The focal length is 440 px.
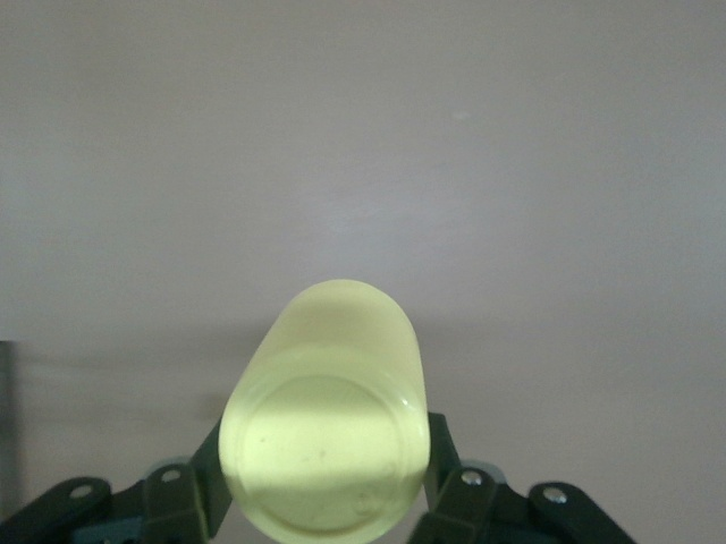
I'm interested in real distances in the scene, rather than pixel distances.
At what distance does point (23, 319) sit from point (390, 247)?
318 millimetres

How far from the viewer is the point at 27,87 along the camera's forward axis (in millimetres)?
367

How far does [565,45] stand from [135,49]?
1.205 feet

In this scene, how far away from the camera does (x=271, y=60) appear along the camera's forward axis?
371 millimetres

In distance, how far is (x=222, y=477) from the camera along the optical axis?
13.7cm

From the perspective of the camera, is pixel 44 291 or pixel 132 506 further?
pixel 44 291

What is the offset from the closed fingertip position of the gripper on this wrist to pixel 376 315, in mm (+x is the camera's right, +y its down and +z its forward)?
(15, -43, 10)

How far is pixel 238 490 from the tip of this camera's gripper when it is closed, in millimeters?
52

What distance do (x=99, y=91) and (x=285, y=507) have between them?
39.1 cm

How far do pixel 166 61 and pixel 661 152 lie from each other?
0.432 metres

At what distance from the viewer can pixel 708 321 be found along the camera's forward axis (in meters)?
0.377

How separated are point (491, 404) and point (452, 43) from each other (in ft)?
1.018

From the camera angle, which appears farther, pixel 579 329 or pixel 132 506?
pixel 579 329

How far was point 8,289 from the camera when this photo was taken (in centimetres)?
36.8

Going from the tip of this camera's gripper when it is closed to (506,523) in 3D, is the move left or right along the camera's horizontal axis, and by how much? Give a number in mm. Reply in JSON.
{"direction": "right", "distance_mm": 44}

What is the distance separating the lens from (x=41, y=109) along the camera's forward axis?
36.8cm

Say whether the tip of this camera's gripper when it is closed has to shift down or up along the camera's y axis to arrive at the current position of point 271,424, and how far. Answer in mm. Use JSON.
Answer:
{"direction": "up", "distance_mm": 20}

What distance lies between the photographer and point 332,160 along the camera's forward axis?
372mm

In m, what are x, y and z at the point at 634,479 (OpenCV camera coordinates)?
(0.233, 0.179, 0.377)

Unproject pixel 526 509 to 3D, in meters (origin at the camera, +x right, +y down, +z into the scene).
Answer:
(0.040, 0.058, 0.107)

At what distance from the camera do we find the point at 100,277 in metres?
0.369

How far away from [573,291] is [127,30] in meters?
0.440

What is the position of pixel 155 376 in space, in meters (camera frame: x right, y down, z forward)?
(-0.178, 0.088, 0.371)

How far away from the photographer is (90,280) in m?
0.369

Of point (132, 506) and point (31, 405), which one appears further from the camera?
point (31, 405)
